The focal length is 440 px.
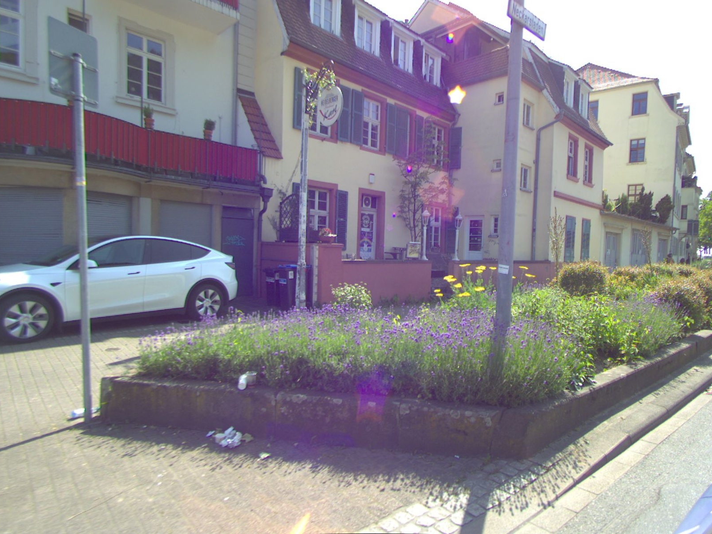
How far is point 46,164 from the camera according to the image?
8454 millimetres

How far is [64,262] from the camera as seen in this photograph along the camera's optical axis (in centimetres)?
717

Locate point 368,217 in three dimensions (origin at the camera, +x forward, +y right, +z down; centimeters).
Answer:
(1554, 46, -167)

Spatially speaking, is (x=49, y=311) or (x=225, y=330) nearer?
(x=49, y=311)

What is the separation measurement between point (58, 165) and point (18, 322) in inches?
129

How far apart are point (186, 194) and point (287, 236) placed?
2.61 m

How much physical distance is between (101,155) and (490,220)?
13274mm

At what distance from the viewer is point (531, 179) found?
1811 centimetres

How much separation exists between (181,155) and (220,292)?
3626mm

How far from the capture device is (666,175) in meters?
32.3

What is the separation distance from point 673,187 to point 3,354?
39069 mm

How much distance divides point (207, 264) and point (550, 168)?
1472 cm

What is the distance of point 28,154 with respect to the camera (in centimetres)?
832

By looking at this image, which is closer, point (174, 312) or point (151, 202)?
point (174, 312)

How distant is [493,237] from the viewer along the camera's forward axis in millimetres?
17160

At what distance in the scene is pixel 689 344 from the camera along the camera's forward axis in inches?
231

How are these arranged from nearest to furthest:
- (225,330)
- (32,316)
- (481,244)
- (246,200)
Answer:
(32,316)
(225,330)
(246,200)
(481,244)

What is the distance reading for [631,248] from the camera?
85.0 feet

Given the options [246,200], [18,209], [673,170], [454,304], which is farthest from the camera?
[673,170]

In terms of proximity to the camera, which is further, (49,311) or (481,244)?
(481,244)

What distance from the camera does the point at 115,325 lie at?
818 cm

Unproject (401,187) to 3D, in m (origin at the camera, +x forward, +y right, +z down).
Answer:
(16.36, 1.71, -2.84)

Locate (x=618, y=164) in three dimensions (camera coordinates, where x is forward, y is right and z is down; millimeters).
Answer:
(34351, 20990, -7878)
